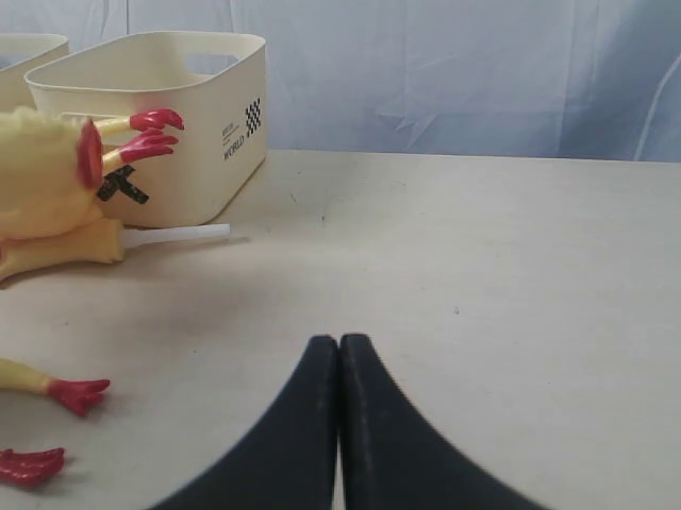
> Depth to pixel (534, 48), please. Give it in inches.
Depth: 27.5 inches.
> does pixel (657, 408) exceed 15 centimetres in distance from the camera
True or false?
True.
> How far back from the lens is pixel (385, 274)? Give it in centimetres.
It's 45.3 centimetres away.
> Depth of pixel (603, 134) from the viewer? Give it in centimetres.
About 74.4 centimetres.
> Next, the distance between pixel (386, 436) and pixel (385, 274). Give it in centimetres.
Looks like 37.9 centimetres.
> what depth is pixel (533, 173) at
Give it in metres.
0.619 metres.
